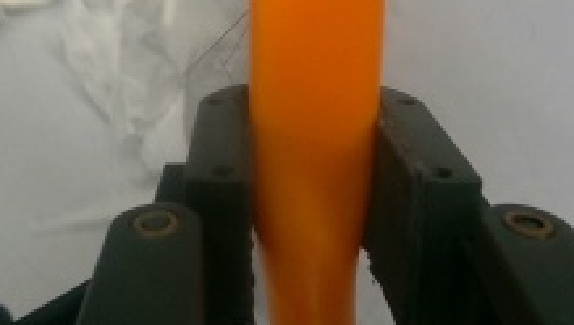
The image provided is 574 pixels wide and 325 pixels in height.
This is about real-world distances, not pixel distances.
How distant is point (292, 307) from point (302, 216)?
1.6cm

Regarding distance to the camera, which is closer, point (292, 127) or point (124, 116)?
point (292, 127)

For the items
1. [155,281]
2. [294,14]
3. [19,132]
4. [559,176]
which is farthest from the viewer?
[19,132]

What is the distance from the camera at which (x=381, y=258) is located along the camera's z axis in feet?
0.300

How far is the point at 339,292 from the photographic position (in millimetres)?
98

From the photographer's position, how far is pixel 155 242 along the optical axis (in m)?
0.069

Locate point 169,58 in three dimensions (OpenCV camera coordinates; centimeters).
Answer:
(-3.9, -3.4, 18.2)

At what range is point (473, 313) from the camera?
79mm

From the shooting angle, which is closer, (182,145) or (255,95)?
(255,95)

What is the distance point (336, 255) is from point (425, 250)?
2.0cm

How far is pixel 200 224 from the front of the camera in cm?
7.3

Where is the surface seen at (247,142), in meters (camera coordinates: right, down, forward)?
(-0.006, -0.003, 0.088)

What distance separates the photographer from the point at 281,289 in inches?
3.86

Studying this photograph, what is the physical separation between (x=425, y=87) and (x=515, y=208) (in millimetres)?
103

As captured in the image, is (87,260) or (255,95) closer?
(255,95)

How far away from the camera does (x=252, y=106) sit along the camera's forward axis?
93 mm

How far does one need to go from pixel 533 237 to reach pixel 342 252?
33 millimetres

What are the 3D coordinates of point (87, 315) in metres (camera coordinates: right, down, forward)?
(-0.020, 0.015, 0.057)

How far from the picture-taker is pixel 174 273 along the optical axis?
63 mm

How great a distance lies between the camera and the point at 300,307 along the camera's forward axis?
9.8 cm

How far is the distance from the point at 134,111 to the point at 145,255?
12.5 centimetres

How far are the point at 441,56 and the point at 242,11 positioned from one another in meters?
0.066

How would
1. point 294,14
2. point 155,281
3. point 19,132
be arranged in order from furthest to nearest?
point 19,132 → point 294,14 → point 155,281
